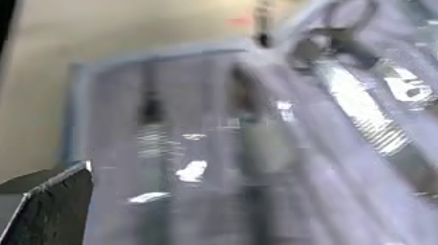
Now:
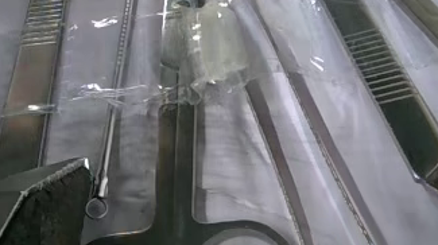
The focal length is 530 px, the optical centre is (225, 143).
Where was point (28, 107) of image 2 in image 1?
[167, 197]
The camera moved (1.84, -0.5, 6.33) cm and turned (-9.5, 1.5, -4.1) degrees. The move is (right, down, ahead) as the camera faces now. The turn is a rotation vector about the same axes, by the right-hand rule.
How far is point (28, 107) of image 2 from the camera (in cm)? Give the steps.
Match in image 1: (167, 197)
Lens distortion: small
Without the rotation = (167, 197) rotated by (9.5, -1.5, 4.1) degrees = (152, 104)
Disparity in x = 152 - 28 = 124 px
Pixels from centre = 152 - 225 = -73 px
Depth = (focal length * move right - pixels from centre * move ahead) / disparity = (530 * 1.84 - (-73) * 6.33) / 124 = (975.2 - (-462.09)) / 124 = 1437.29 / 124 = 11.6 cm
